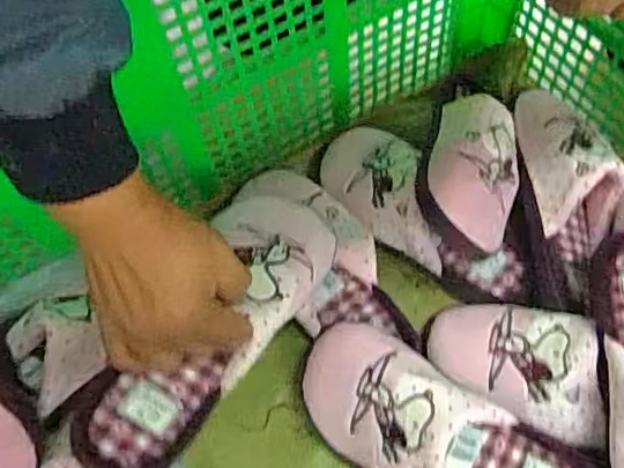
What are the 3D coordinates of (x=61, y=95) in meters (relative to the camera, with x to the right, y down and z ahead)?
(-0.115, -0.064, 0.309)

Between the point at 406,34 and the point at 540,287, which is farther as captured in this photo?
the point at 406,34

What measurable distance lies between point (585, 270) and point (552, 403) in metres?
0.129

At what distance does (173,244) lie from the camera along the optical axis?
0.384 meters

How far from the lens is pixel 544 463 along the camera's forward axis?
48.8cm

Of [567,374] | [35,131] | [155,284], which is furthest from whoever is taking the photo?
[567,374]

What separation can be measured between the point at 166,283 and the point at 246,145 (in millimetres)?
265

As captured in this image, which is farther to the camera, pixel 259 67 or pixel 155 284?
pixel 259 67

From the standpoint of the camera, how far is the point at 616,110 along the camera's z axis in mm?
597

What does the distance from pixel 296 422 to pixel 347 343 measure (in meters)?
0.096

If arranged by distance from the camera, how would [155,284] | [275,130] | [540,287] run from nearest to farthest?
[155,284] < [540,287] < [275,130]

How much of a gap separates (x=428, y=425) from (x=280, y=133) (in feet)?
1.050

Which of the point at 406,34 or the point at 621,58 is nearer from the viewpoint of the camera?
the point at 621,58

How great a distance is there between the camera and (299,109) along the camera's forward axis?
2.083 ft

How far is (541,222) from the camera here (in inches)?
22.22

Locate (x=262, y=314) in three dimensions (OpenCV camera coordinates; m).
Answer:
(-0.032, 0.054, 0.444)

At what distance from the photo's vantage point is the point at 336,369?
50.9 cm

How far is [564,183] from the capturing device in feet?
1.834

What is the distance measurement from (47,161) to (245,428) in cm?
31.3

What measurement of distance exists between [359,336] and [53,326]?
23.4cm

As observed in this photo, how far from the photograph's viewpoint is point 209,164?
613 millimetres

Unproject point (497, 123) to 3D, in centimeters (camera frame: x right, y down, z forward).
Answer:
(16.0, -9.5, 54.8)

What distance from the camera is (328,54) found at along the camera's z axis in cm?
59.9
